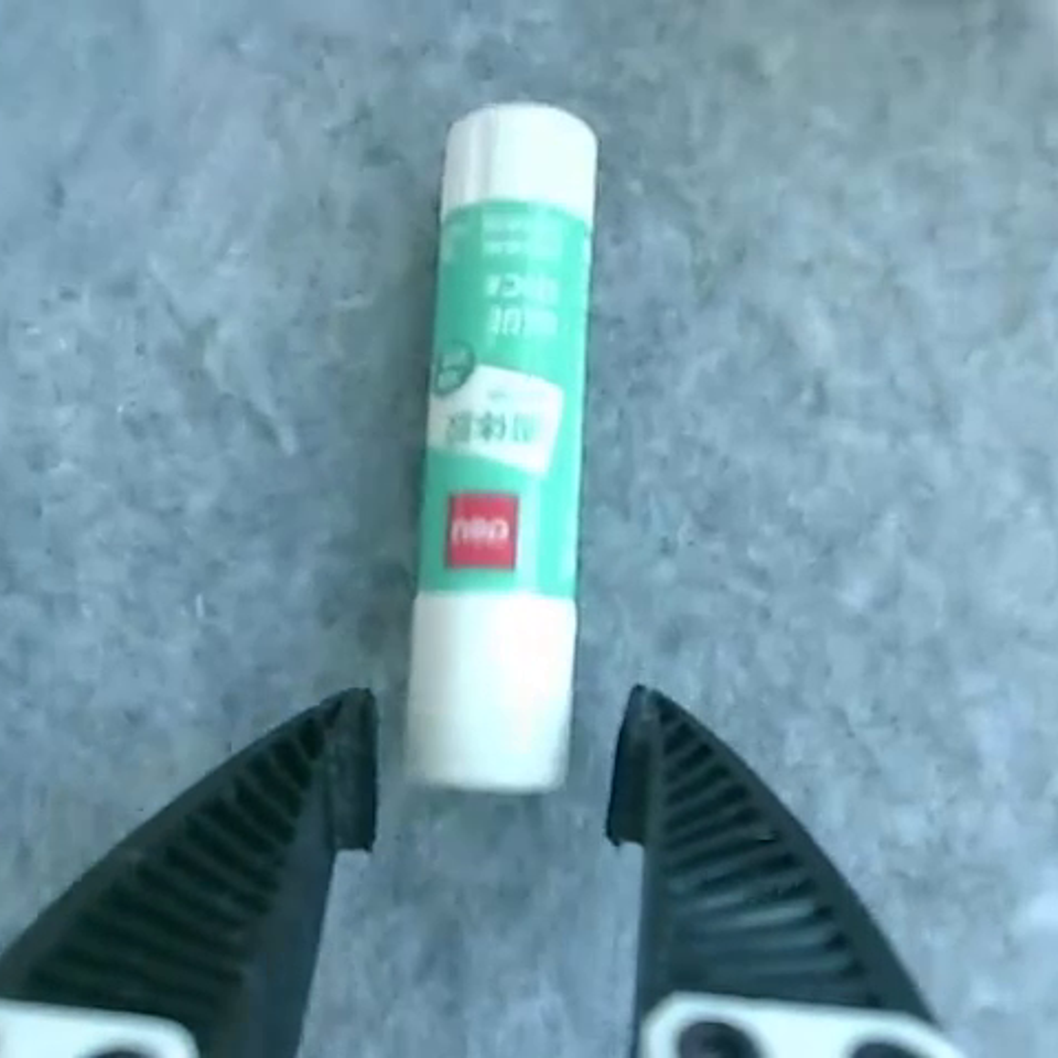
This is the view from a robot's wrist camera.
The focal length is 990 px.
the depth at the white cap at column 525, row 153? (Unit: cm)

Approximately 11.9cm

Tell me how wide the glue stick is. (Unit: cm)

Approximately 1.8cm

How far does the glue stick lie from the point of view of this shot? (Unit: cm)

Approximately 11.2cm

